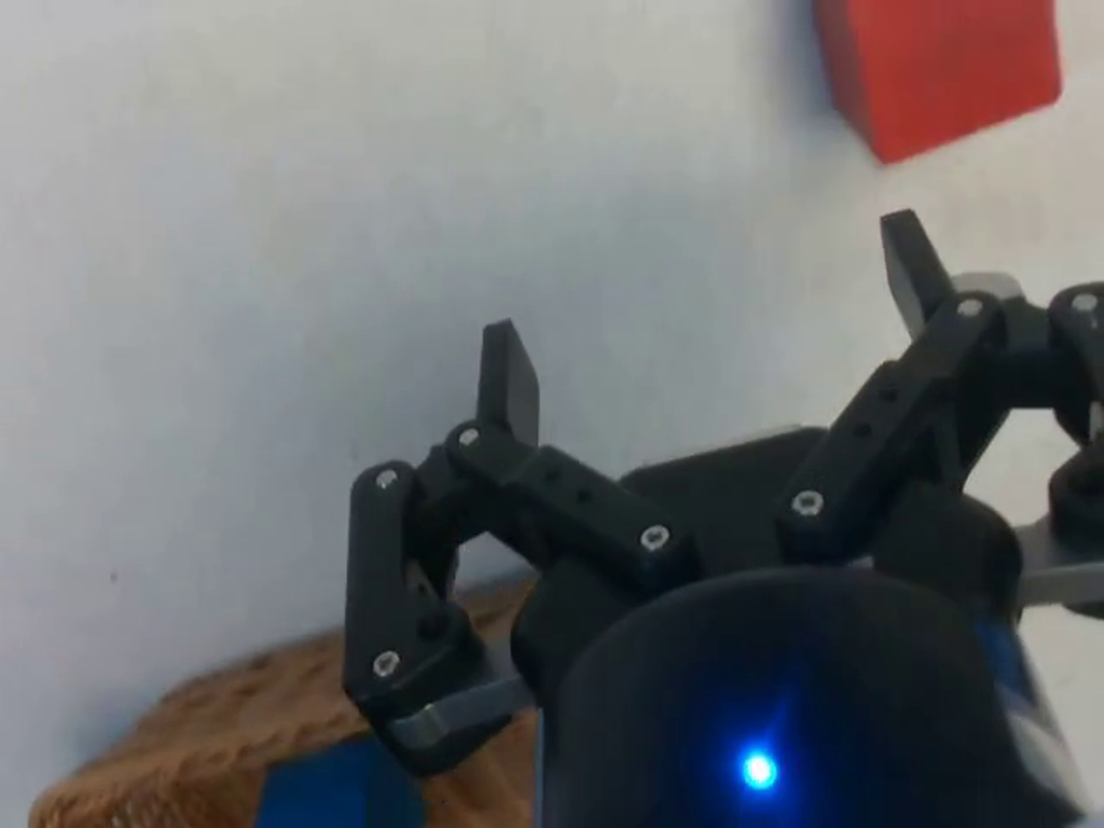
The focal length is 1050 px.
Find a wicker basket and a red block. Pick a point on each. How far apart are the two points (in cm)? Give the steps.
Wicker basket: pixel (194, 759), depth: about 37.5 cm
Red block: pixel (925, 73), depth: about 25.8 cm
Offset across the image: about 29.9 cm
Depth offset = 37.5 - 25.8 = 11.7 cm
Total distance = sqrt(offset across the image^2 + depth offset^2) = sqrt(29.9^2 + 11.7^2) = 32.1 cm
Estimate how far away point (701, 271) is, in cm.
34.2
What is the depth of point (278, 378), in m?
0.36
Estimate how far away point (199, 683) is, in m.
0.44
